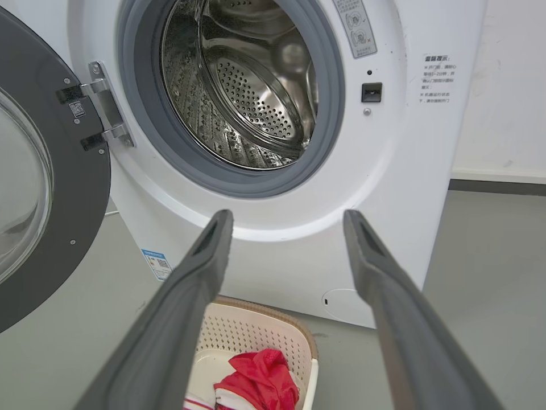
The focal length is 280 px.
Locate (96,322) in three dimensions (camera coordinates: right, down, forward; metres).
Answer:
(-0.448, 0.298, 0.716)

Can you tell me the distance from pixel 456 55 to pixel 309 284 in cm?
42.4

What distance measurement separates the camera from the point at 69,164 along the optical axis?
43.5 cm

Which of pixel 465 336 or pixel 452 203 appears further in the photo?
pixel 452 203

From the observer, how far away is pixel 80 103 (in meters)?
0.428

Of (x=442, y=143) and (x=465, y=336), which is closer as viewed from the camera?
(x=442, y=143)

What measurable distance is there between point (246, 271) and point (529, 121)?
879mm

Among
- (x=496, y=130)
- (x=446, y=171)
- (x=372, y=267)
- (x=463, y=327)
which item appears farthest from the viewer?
(x=496, y=130)

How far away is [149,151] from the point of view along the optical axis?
50.8 cm

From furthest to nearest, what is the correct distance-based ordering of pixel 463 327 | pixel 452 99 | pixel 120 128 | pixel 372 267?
1. pixel 463 327
2. pixel 120 128
3. pixel 452 99
4. pixel 372 267

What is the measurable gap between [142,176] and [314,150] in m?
0.344

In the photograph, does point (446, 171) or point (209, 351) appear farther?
point (209, 351)

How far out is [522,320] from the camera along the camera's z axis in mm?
551

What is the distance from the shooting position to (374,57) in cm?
30.2

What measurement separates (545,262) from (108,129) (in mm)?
1000

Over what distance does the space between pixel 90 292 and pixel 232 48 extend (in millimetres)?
776

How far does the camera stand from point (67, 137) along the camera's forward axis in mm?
425

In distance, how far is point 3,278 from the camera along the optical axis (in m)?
0.406

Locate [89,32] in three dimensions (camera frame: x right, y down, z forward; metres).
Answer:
(-0.273, -0.255, 0.411)

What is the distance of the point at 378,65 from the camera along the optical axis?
0.305 m

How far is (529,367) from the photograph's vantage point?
1.574 ft

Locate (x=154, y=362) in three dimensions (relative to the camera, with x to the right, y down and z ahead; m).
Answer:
(-0.025, 0.033, 0.059)

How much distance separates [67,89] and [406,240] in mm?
543
